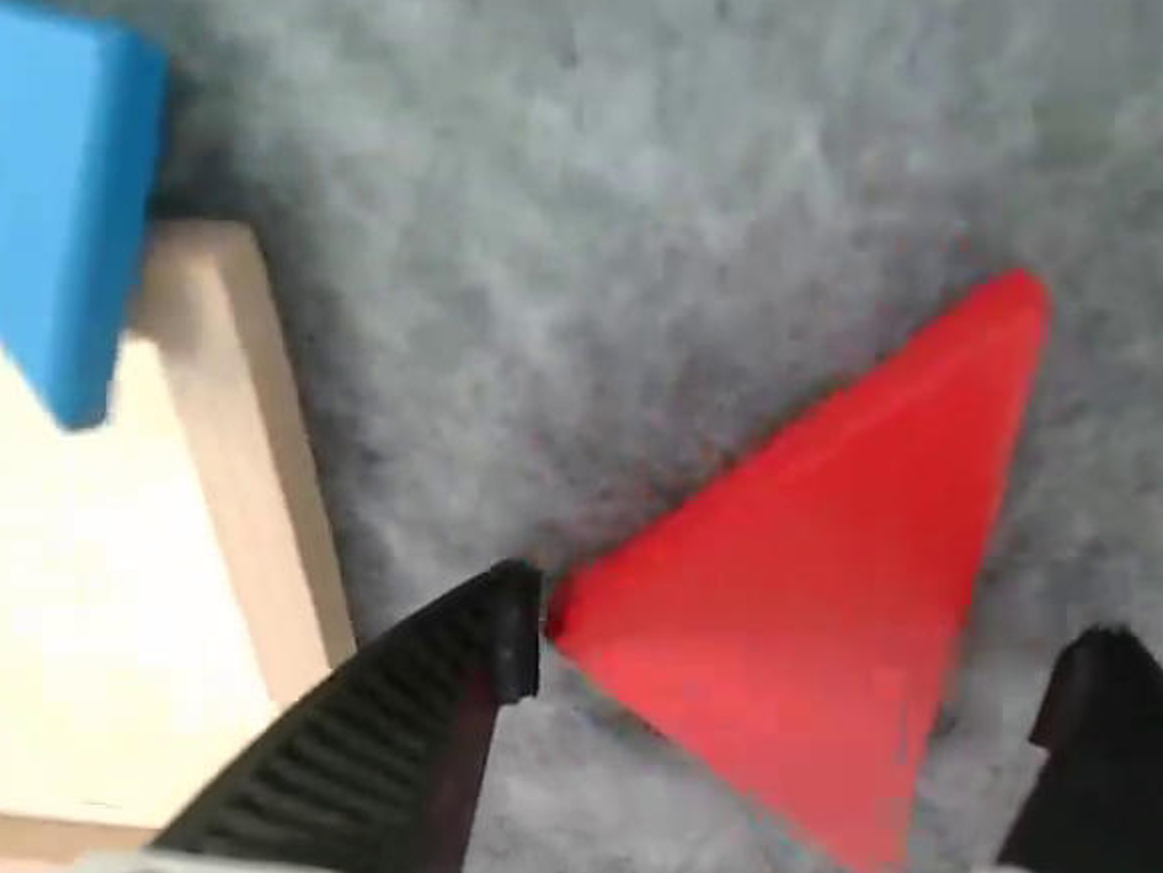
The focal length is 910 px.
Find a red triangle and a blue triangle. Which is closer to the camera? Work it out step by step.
Red triangle: pixel (829, 583), depth ~ 10.4 cm
Blue triangle: pixel (45, 175), depth ~ 8.1 cm
Depths: 8.1 < 10.4
Closer: blue triangle
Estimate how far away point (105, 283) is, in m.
0.084
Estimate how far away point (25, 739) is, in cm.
15.2
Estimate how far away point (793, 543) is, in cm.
10.1
